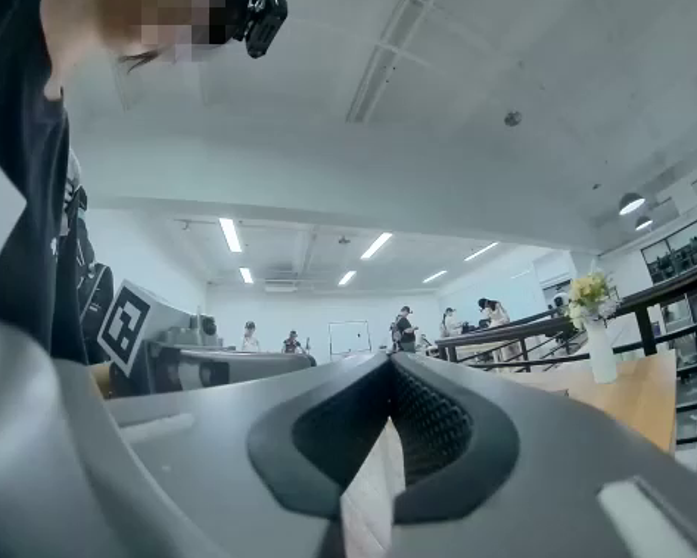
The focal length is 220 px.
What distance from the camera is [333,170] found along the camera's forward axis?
2047mm

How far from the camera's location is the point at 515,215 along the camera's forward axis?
8.640ft

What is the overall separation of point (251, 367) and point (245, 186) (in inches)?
80.27

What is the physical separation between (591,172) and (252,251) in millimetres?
7383

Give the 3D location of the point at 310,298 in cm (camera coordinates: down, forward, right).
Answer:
(53.8, 630.2, -106.8)

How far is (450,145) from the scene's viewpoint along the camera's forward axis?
2.580 metres

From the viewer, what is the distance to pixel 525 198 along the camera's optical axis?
280.8 cm

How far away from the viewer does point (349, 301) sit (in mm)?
6437

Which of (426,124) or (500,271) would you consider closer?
(426,124)

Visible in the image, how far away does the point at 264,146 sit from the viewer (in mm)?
1932

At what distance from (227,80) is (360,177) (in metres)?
1.772

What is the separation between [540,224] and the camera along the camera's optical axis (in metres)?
2.792

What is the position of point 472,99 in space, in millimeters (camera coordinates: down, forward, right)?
(-2149, 1860, 1418)

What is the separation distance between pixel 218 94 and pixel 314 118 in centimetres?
111.5

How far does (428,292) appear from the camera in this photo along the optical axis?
6.049 m

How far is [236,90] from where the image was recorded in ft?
5.913

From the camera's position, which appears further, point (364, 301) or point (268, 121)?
point (364, 301)

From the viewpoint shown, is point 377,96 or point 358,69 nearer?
point 358,69

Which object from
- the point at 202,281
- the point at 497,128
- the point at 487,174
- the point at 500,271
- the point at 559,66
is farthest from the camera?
the point at 202,281

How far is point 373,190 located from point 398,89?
1247mm

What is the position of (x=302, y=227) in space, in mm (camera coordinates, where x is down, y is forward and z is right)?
(-982, 4272, -904)

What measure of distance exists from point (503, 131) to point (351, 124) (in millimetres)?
2150

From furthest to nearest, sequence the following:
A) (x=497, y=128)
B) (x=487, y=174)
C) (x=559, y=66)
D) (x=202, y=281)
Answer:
(x=202, y=281)
(x=487, y=174)
(x=497, y=128)
(x=559, y=66)
